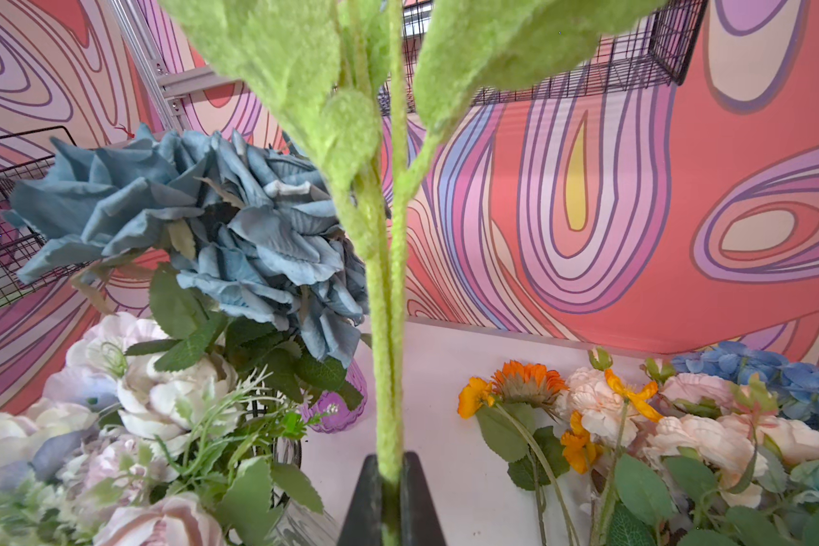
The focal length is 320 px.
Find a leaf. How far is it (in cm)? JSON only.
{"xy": [645, 496], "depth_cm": 27.1}
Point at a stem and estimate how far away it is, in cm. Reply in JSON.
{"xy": [520, 428], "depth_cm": 38.8}
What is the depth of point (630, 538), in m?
0.264
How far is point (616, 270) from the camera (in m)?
0.481
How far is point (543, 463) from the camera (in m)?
0.352
